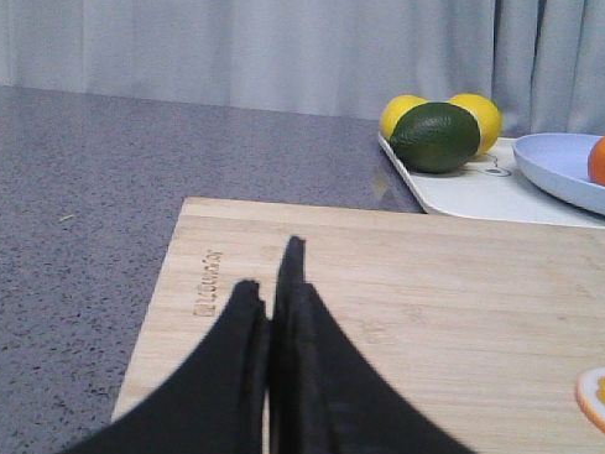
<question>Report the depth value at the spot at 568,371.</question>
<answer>27.5 cm</answer>
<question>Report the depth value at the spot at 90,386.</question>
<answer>25.4 cm</answer>
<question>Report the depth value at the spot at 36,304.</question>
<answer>30.5 cm</answer>
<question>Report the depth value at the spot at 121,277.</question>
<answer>34.0 cm</answer>
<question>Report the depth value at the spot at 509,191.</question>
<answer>55.6 cm</answer>
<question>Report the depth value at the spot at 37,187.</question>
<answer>45.2 cm</answer>
